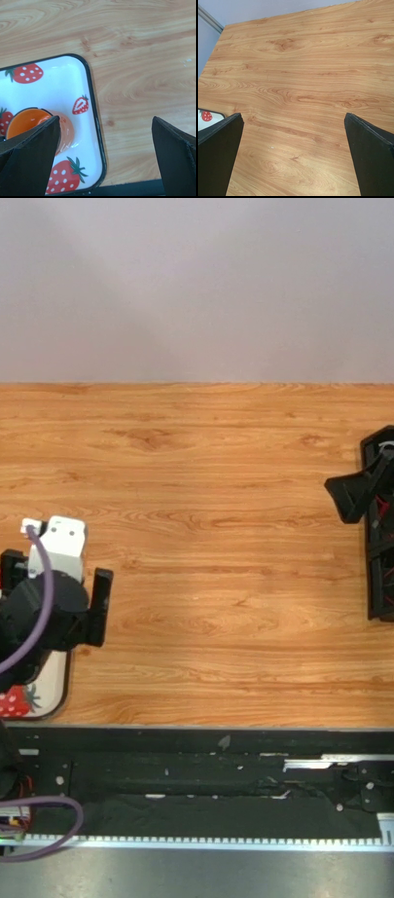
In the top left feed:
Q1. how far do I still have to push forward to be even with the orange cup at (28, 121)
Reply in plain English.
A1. Something like 84 mm.

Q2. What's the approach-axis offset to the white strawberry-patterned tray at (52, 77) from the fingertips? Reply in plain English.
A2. Estimated 186 mm.

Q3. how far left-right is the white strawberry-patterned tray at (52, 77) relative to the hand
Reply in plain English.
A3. Something like 113 mm left.

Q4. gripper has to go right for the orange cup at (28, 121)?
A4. No

